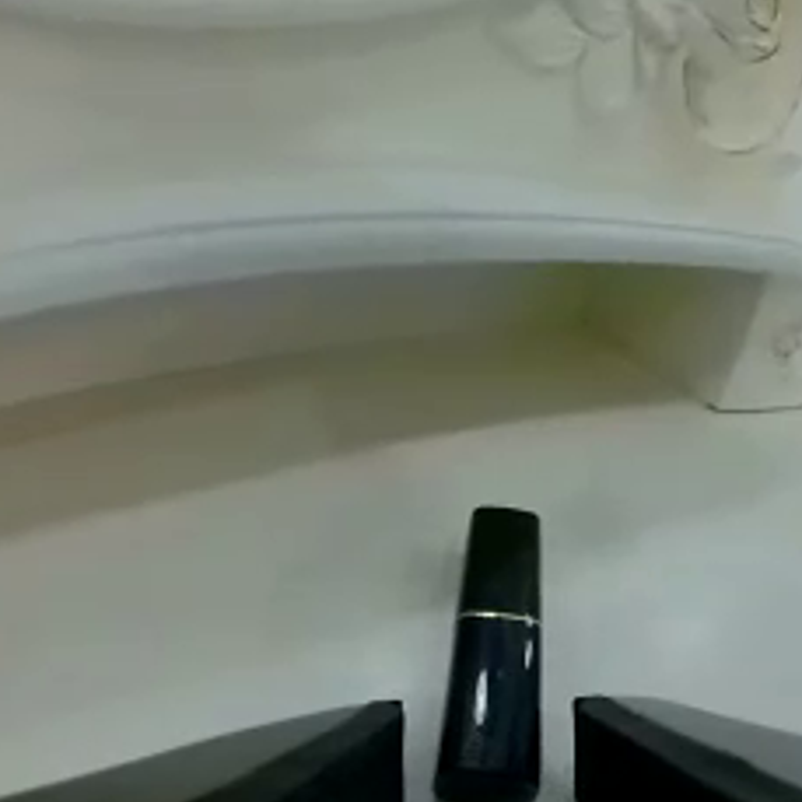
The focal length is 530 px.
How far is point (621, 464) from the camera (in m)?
0.200
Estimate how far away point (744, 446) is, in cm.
22.1
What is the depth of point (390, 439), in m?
0.194
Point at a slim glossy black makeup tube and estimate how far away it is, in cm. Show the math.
Position in the image: (492, 642)
Endpoints: (453, 658), (541, 658)
Size in the image = 541 - 453 = 88 px
True size ~ 2.0 cm
Distance from the camera = focal length * true size / size in the image = 530 * 2.0 / 88 = 12.0 cm
